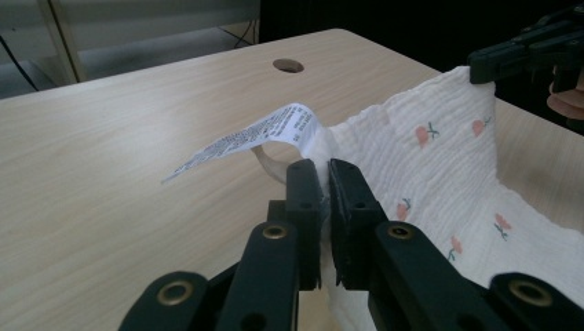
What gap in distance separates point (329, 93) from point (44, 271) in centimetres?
36.2

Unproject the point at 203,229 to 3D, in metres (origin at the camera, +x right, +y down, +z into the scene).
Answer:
(-0.070, 0.050, 0.233)

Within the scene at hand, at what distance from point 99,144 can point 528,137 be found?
0.544 m

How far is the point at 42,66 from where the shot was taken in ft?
4.454

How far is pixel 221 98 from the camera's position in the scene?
1.229 feet

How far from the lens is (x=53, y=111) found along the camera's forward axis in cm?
30.8

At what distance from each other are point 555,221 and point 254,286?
37.4cm

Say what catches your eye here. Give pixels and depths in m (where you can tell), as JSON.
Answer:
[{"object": "white care label", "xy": [258, 134]}, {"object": "cloth", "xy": [442, 171], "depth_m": 0.250}]

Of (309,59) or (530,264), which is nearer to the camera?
(530,264)

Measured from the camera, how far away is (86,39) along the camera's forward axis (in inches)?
47.34

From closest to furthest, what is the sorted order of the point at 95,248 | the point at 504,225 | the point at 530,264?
the point at 95,248 < the point at 530,264 < the point at 504,225

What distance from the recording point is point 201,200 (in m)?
0.253

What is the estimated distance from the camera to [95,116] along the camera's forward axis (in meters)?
0.313

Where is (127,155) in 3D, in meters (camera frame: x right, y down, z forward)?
(-0.155, -0.010, 0.279)

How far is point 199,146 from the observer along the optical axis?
0.995 feet

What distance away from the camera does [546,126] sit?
464 millimetres

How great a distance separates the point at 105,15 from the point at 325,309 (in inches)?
57.19
